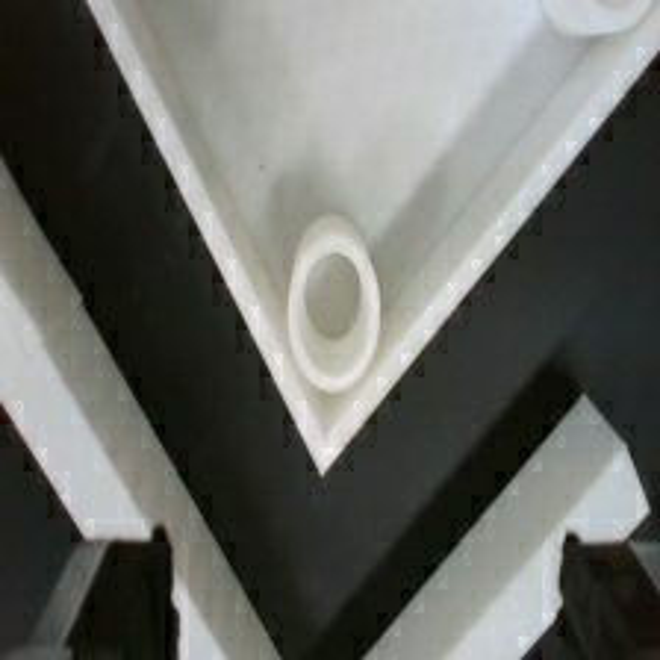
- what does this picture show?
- a close view from a gripper of a white tray-like part with a pointed corner and round posts, next to white angled bars on a dark surface.
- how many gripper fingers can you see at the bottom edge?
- two
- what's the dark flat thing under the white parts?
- a black tabletop or similar surface
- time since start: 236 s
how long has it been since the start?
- 236 seconds
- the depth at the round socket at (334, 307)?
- 0.193 m
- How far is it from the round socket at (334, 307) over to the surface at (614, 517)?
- 0.122 m
